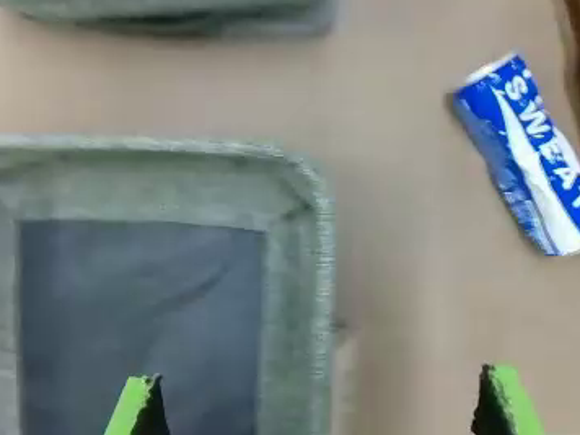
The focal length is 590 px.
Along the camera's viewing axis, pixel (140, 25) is 35 centimeters out.
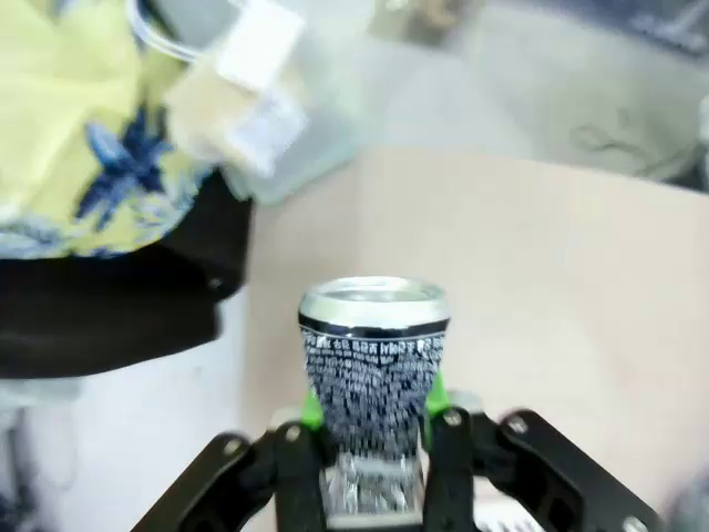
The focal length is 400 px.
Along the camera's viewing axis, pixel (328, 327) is 11 centimeters out.
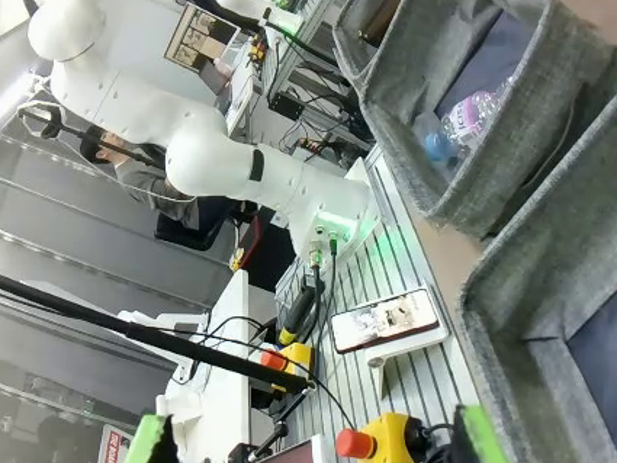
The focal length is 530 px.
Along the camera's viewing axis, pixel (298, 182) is 97 centimeters out.
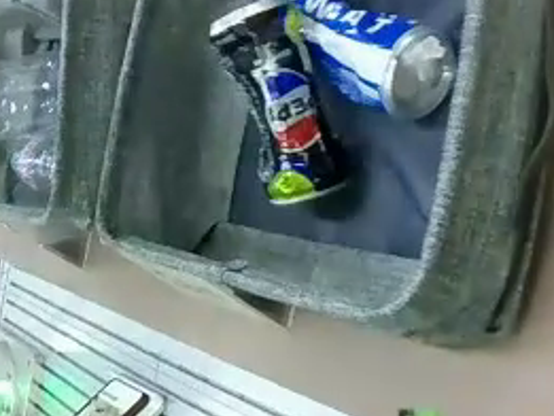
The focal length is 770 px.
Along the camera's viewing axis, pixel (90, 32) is 59 centimeters out.
